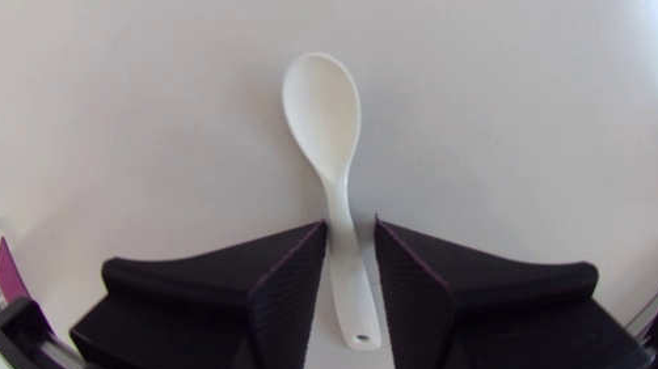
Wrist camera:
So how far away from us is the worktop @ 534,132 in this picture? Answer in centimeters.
Around 9.8 cm.
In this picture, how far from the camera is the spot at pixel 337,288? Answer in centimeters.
I'd say 12.0 cm.
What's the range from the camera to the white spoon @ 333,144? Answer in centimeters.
10.6 cm.
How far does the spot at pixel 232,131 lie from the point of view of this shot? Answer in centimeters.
It's roughly 11.5 cm from the lens.
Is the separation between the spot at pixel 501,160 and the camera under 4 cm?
no
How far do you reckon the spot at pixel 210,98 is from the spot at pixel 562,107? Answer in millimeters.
Straight line: 150 mm.
